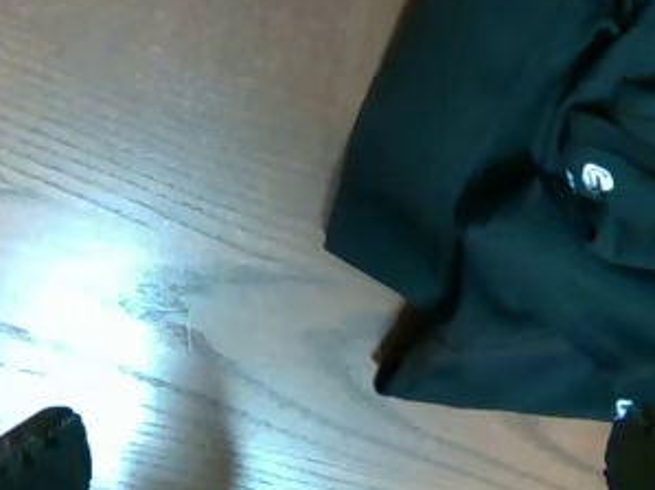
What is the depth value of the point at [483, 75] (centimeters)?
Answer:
around 34.0 cm
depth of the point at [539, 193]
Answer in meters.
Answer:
around 0.347 m
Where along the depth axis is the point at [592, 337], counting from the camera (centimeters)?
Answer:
around 38.5 cm
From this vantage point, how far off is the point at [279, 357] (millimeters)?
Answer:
around 380 mm
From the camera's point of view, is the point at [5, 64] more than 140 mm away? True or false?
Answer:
true
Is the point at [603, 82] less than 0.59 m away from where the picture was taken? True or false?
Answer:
true
